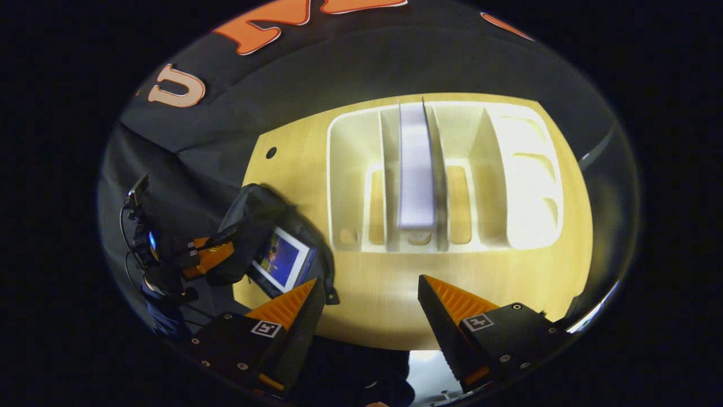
**Is the bookshelf at (x=350, y=181) farther from the camera than the surface at (x=263, y=99), or is it the other way around?**
The surface at (x=263, y=99), it's more distant.

**Need depth of the blue-covered book at (x=281, y=264) from the camera.**
Roughly 40.7 cm.

**Looking at this photo, what's the depth of the surface at (x=281, y=111)?**
I'd say 52.1 cm.

**Please estimate how far the worktop at (x=373, y=295) lies from the surface at (x=338, y=195).**
Close to 24.4 cm.

